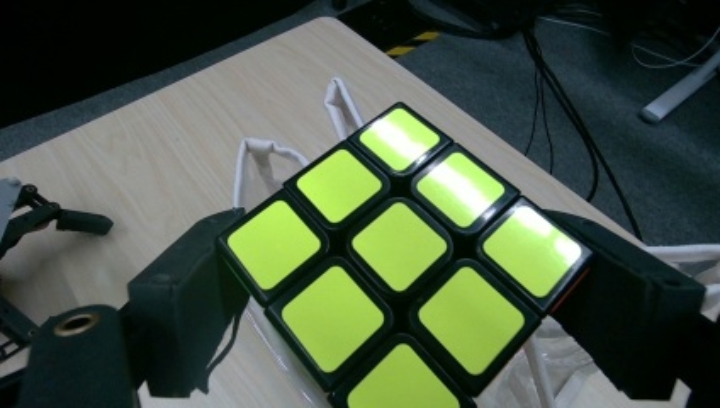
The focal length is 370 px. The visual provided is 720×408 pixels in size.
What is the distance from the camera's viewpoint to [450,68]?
4.818 feet

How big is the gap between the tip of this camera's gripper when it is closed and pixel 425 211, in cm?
3.8

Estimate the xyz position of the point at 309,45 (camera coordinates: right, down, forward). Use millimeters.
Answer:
(-71, -229, 531)

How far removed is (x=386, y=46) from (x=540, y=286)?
1.558 meters

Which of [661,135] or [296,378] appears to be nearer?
[296,378]

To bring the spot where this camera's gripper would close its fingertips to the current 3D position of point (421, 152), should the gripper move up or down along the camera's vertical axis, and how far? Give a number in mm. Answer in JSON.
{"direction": "up", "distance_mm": 18}

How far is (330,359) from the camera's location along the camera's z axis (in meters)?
0.063

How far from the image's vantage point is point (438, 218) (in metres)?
0.075

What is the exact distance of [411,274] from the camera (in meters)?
0.070

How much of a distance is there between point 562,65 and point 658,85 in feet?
1.248

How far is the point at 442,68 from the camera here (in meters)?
1.466

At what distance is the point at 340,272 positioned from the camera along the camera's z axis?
7.0 cm

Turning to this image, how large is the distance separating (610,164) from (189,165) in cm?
135.5

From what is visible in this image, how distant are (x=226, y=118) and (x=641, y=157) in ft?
4.661

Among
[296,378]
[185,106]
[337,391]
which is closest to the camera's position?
[337,391]

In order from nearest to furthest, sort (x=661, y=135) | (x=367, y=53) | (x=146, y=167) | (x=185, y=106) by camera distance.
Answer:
1. (x=146, y=167)
2. (x=185, y=106)
3. (x=367, y=53)
4. (x=661, y=135)

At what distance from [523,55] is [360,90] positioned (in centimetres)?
134.3

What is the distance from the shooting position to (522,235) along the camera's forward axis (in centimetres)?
7.4

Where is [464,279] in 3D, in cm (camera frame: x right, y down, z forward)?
(2.0, 1.4, 6.9)

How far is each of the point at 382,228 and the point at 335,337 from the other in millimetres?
22

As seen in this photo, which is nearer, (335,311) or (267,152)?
(335,311)

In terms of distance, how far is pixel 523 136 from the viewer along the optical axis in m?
1.304

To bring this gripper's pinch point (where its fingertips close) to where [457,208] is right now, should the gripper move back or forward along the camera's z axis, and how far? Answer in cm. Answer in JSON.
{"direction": "back", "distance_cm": 3.7}

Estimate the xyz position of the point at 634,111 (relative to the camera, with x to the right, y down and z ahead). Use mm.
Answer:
(1052, -353, 1402)

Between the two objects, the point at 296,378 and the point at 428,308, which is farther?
the point at 296,378

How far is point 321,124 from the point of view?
0.450 metres

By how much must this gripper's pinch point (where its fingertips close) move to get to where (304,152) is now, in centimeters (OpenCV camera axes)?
(-7.2, -6.6, 31.4)
